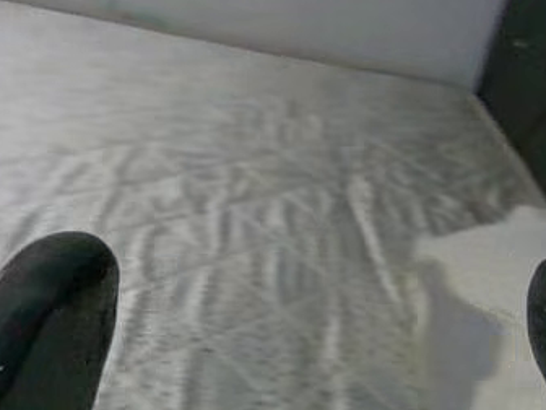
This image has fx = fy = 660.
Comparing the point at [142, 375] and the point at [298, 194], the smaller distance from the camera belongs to the point at [142, 375].
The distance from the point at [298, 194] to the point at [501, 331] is 17.3 inches.
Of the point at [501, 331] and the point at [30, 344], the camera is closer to the point at [30, 344].
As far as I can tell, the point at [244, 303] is 27.9 inches from the camera.
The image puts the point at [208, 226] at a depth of 32.4 inches.
